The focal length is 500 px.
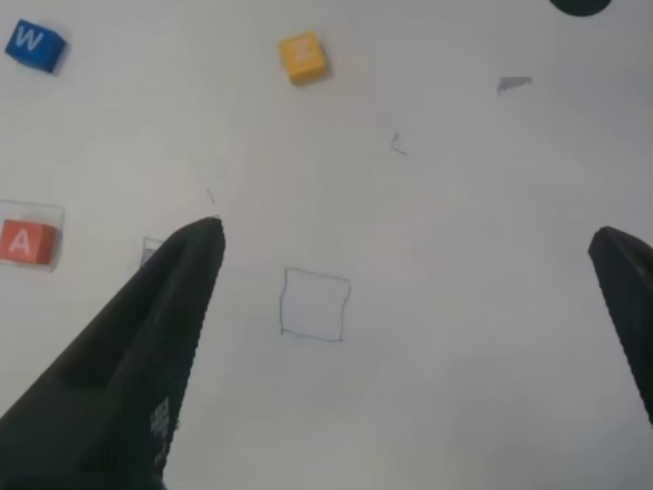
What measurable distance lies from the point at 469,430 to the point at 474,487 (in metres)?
0.041

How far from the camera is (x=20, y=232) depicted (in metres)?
0.384

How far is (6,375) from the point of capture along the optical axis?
38.5 centimetres

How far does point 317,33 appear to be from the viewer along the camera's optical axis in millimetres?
405

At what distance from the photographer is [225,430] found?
370mm

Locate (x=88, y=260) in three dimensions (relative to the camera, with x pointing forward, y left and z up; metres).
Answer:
(0.393, 0.179, -0.012)

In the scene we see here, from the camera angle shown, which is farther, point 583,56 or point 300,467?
point 583,56

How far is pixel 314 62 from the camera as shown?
15.13 inches

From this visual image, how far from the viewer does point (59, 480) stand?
0.227 feet

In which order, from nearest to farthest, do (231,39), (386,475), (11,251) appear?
(386,475) → (11,251) → (231,39)

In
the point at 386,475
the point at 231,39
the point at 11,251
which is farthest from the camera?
the point at 231,39

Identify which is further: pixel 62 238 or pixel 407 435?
pixel 62 238

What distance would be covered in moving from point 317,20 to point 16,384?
0.361m

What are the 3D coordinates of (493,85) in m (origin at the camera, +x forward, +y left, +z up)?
(0.389, -0.133, 0.127)

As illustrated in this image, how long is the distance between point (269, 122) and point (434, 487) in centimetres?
30.3

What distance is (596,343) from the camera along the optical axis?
0.357 m

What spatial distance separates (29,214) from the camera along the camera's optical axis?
40.1 cm

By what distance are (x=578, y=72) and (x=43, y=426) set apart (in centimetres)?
42.7

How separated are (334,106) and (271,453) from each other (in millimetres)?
268

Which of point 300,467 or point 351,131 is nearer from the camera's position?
point 300,467

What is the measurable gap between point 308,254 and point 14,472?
0.315 metres

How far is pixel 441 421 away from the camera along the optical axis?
0.359 m

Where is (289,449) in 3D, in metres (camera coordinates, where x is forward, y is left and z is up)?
(0.365, 0.026, -0.150)
